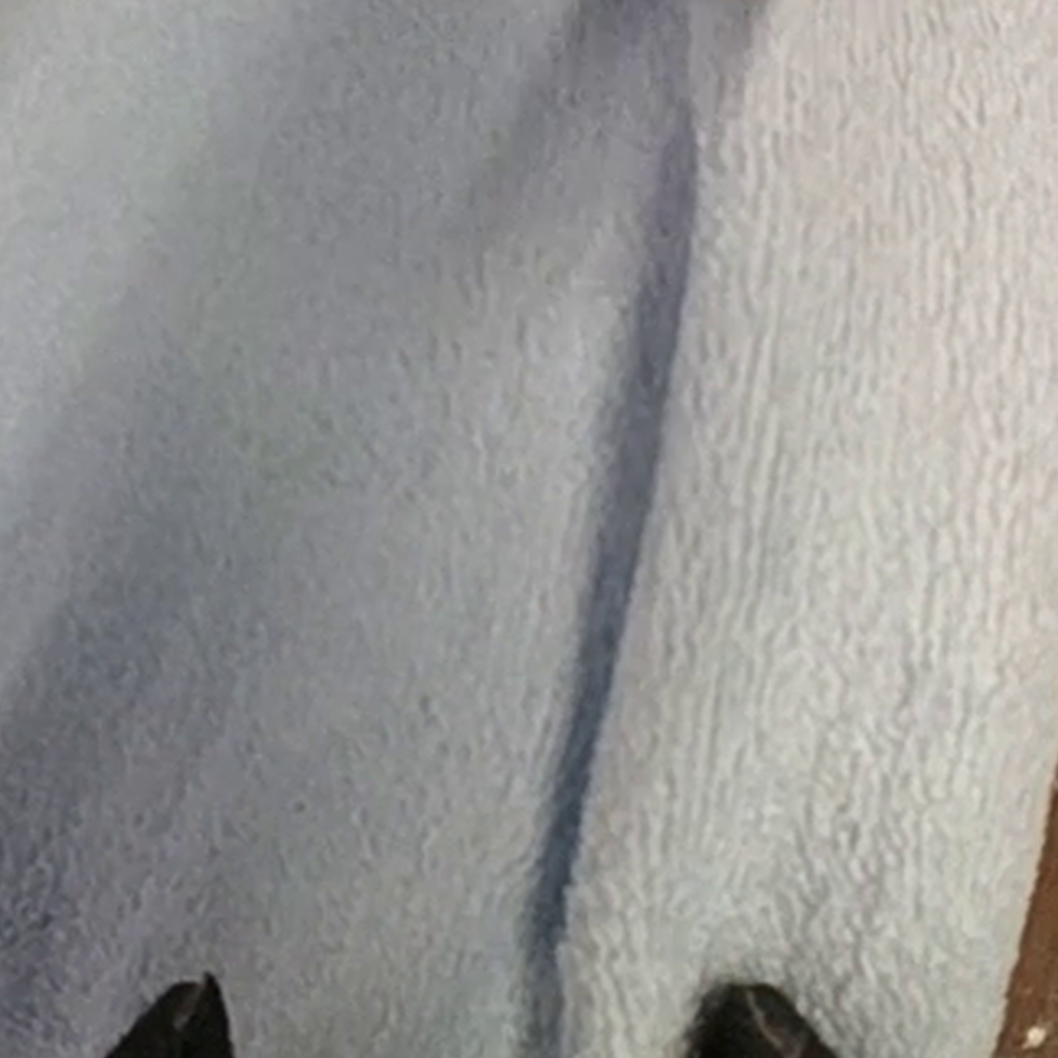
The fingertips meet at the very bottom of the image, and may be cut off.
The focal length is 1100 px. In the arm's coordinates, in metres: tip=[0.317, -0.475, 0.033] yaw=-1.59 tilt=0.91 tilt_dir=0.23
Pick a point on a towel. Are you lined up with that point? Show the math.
Towel: pixel (370, 481)
Where the gripper would land if lowered straight down: (485, 1039)
Gap right in the image: about -0.015 m
Gap up in the image: about 0.063 m
Image right, in the arm's axes = (cos(yaw), sin(yaw)) = (cos(-1.59), sin(-1.59)) = (-0.019, -1.000)
Image up, in the arm's axes = (-sin(yaw), cos(yaw)) = (1.000, -0.019)
Move = gap right * image right + gap up * image up = -0.015 * (-0.019, -1.000) + 0.063 * (1.000, -0.019) = (0.063, 0.014) m
New position = tip + move = (0.317, -0.475) + (0.063, 0.014) = (0.380, -0.461) m
Distance to move = sqrt(0.063^2 + 0.014^2) = 0.065 m
Lined up (within 0.02 m)? 0.065 >= 0.02, so no
